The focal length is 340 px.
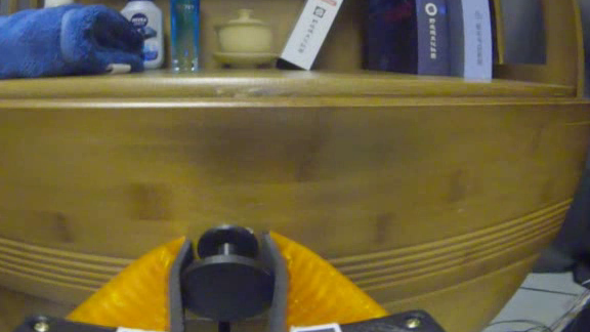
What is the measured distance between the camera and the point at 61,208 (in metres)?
0.15

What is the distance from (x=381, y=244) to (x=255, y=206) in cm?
8.1

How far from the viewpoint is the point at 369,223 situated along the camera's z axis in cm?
18.1

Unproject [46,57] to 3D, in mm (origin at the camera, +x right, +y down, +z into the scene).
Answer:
(-167, -80, 171)

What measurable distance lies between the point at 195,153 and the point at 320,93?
2.50 inches

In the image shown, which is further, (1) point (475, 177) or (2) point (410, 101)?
(1) point (475, 177)

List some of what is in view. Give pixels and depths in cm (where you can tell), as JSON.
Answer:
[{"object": "countertop", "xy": [426, 86], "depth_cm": 15.8}, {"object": "small lidded pot", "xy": [246, 35], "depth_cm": 37.9}, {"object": "round black knob", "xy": [227, 278]}, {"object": "small white bottle", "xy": [145, 22]}, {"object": "rolled blue towel", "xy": [32, 42], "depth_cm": 16.3}]

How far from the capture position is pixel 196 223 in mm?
161

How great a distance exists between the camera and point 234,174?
152 mm

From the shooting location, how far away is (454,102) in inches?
6.40

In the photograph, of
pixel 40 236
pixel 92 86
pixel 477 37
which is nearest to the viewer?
pixel 92 86

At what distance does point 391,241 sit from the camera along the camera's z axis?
190 mm

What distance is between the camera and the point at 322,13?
307mm

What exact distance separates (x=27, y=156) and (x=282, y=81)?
0.14m

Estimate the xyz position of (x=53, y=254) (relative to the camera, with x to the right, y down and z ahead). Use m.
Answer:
(-0.138, 0.068, 0.157)

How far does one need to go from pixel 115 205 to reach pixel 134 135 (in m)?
0.04

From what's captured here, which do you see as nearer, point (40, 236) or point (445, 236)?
point (40, 236)

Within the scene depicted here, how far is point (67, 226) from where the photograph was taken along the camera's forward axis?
151 mm
